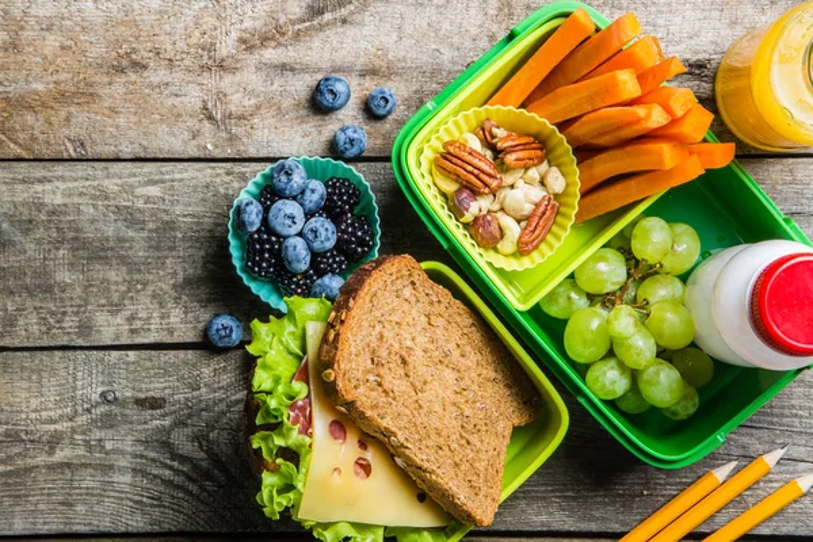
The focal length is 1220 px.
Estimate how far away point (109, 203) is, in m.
0.59
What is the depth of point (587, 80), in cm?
54.3
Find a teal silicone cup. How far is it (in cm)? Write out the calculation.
Location: (317, 174)
Edges: (236, 270), (362, 176)
Size in pixels = √((362 - 236)² + (270 - 176)²) = 157 px
True size ≈ 7.3 cm
Distance = focal length × true size / size in pixels = 1220 × 7.3 / 157 = 56.7 cm
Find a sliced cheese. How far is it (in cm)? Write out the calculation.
Location: (357, 469)
Edges: (308, 323), (394, 526)
Size in pixels = √((394 - 308)² + (526 - 323)²) = 220 px
True size ≈ 9.7 cm
Distance = focal length × true size / size in pixels = 1220 × 9.7 / 220 = 53.8 cm
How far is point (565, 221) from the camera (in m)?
0.56
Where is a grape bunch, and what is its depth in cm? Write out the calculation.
Location: (636, 320)
Edges: (625, 228), (647, 409)
Size in pixels = √((647 - 625)² + (409 - 228)²) = 182 px
True size ≈ 8.4 cm
Distance = focal length × true size / size in pixels = 1220 × 8.4 / 182 = 56.3 cm
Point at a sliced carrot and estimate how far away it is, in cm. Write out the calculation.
Location: (636, 189)
Edges: (576, 213), (702, 164)
Size in pixels = √((702 - 576)² + (213 - 164)²) = 135 px
True size ≈ 6.1 cm
Distance = focal length × true size / size in pixels = 1220 × 6.1 / 135 = 55.1 cm
